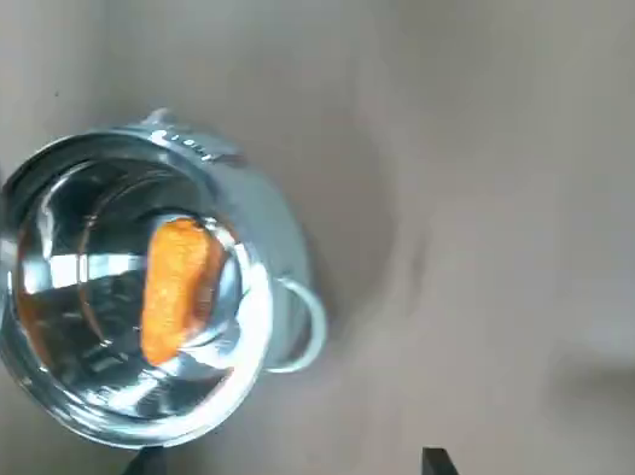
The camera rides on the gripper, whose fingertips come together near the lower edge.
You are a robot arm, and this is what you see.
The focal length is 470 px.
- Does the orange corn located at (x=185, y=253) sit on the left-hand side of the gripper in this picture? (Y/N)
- Y
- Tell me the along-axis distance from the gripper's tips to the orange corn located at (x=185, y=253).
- 25.0 cm
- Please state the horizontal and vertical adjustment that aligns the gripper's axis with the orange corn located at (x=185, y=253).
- 10.9 cm left and 5.8 cm up
